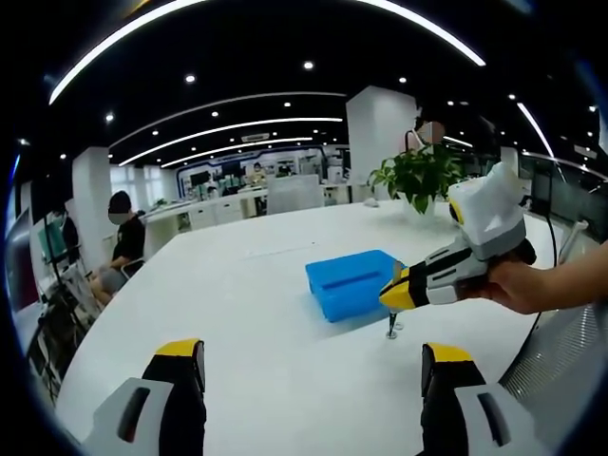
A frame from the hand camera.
[request] Need to know if the tweezers at (x=391, y=325) is further from the camera than the potted plant at (x=417, y=176). Return a boolean.
[reply] False
[request] What is the depth value of pixel (x=241, y=218), in cm?
[reply] About 251.9 cm.
[request] From the camera's point of view, is pixel (x=263, y=173) more than 800 cm away? Return a boolean.
[reply] False
[request] Depth ordering question: pixel (x=315, y=213) in front of pixel (x=470, y=232) relative to the camera? Return a boolean.
[reply] False
